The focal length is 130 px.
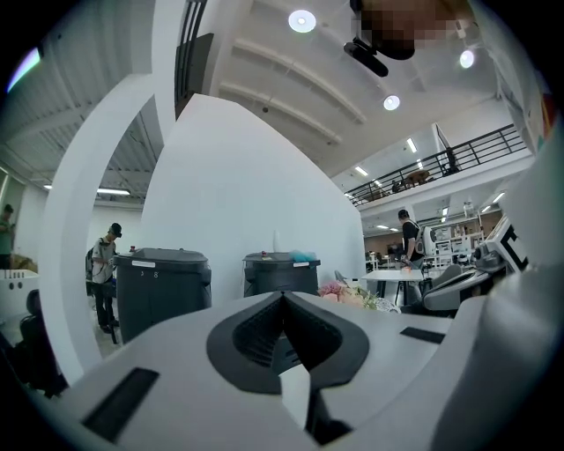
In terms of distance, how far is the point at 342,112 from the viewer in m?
3.914

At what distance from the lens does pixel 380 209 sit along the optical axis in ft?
13.495

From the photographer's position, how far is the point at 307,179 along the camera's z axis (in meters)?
2.260

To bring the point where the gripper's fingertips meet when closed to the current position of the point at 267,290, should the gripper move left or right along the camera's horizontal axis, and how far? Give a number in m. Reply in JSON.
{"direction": "left", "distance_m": 0.095}

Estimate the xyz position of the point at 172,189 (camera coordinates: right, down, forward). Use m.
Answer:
(-1.182, -0.411, 1.193)

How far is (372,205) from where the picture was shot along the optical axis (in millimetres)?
4290

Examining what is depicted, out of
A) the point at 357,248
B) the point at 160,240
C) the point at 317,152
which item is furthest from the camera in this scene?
the point at 317,152

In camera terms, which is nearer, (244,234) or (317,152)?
(244,234)

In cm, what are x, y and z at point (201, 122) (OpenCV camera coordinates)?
(-113.1, -149.4, 144.5)

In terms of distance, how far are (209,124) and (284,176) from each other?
137.3 centimetres

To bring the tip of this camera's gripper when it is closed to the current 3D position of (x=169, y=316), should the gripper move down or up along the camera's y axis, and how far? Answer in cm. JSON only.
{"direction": "down", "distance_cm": 40.4}

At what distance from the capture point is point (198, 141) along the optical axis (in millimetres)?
1402

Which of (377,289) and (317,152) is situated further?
(317,152)

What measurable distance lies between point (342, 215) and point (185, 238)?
267.9 centimetres

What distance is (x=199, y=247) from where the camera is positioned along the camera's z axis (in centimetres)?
125.2

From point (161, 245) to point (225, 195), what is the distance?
0.872 meters

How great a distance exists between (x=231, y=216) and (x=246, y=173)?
2.084 ft

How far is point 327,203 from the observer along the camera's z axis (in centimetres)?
242.6

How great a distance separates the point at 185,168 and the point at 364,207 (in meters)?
5.374

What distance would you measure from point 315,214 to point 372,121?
5.374m

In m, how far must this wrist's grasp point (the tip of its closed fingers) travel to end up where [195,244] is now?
1.440

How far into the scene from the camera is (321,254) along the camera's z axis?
2.127 m

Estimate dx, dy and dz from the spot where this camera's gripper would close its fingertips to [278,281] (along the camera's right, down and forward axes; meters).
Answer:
(-0.026, 0.302, 0.730)

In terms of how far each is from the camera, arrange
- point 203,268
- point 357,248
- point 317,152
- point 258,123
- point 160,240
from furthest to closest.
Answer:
point 317,152 > point 357,248 > point 258,123 > point 160,240 > point 203,268

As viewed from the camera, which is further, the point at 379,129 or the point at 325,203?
the point at 379,129

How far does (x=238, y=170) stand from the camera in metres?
1.623

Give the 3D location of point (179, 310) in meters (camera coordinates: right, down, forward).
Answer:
(-0.530, 0.435, 0.530)
